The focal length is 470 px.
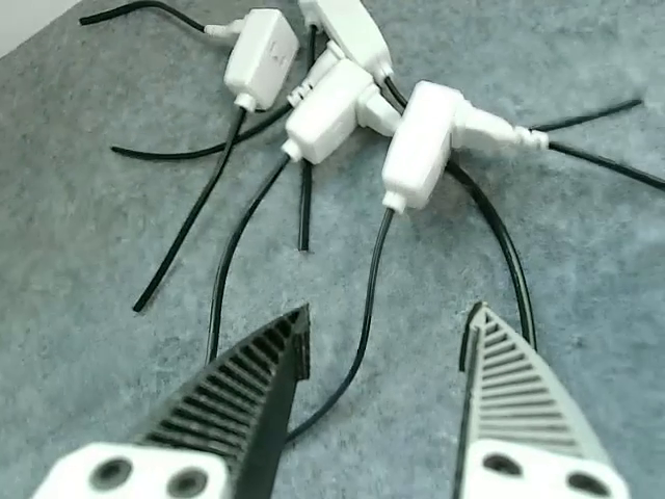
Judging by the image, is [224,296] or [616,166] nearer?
[616,166]

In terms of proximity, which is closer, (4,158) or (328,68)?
(328,68)

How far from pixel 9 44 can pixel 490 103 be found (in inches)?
14.24

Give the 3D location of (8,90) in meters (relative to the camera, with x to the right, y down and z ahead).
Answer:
(-0.244, -0.119, 0.352)

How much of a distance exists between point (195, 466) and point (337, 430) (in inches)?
5.73

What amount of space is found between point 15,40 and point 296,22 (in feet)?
0.770

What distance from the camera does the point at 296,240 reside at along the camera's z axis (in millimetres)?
244

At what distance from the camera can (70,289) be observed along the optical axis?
0.905ft

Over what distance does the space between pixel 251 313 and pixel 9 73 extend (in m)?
0.292

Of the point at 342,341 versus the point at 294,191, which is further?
the point at 294,191

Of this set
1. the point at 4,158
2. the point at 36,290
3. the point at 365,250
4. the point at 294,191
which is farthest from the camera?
the point at 4,158

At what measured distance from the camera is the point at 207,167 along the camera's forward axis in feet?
0.902

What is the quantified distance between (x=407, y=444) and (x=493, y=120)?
0.142 metres

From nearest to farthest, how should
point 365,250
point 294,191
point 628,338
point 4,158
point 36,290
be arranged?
point 628,338, point 365,250, point 294,191, point 36,290, point 4,158

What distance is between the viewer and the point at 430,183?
0.203m

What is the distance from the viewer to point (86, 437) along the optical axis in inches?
9.57

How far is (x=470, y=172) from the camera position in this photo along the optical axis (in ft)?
0.750

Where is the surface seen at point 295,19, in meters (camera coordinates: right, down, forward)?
(-0.023, -0.143, 0.292)

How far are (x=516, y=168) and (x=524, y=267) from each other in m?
0.048

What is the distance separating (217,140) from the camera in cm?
27.9

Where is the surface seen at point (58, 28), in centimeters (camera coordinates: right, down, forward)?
(-20.9, -16.9, 35.8)

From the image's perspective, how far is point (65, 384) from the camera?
256 millimetres

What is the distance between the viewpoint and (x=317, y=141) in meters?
0.225
